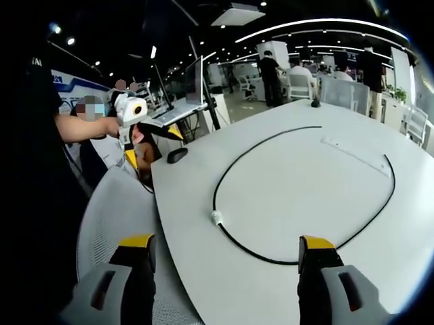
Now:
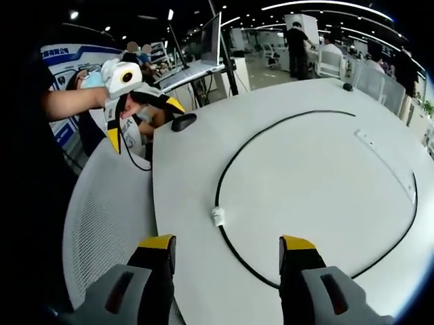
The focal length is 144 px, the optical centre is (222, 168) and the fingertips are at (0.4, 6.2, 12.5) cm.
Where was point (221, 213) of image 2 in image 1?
[218, 214]
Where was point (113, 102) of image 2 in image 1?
[126, 130]
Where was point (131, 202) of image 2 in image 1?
[139, 218]
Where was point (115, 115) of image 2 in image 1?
[129, 140]
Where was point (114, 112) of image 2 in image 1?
[128, 138]
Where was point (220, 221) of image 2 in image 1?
[218, 220]
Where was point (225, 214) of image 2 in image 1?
[222, 214]
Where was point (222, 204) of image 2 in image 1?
[218, 208]
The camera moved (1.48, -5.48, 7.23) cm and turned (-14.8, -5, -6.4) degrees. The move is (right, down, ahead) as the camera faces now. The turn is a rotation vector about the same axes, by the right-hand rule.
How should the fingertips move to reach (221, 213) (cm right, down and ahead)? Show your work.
In image 1: (218, 214)
Lens distortion: small
With the camera's turn undone = (218, 214) rotated by (14.8, 5, 6.4) degrees = (228, 175)
Shift in y = 175 - 213 = -38 px
Pixels from centre = 175 - 168 = 7 px
Depth = (focal length × move down - pixels from centre × move ahead) / shift = (144 × (-5.48) - 7 × 7.23) / (-38) = (-789.12 - 50.61) / (-38) = -839.73 / (-38) = 22.1 cm
Right of the camera ≈ -0.2 cm
Down from the camera ≈ 7.2 cm
From the fingertips = (right, down, depth) - fingertips = (-0.2, 7.2, 22.1) - (0.4, 6.2, 12.5) = (-0.6, 1.0, 9.6) cm
Between the fingers? no
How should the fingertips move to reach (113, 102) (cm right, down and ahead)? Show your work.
In image 1: (126, 130)
Lens distortion: too large to triangulate
Estimated depth ≈ 17.9 cm
Right of the camera ≈ -19.2 cm
Down from the camera ≈ -11.6 cm
From the fingertips = (right, down, depth) - fingertips = (-19.2, -11.6, 17.9) - (0.4, 6.2, 12.5) = (-19.6, -17.8, 5.4) cm
Between the fingers? no
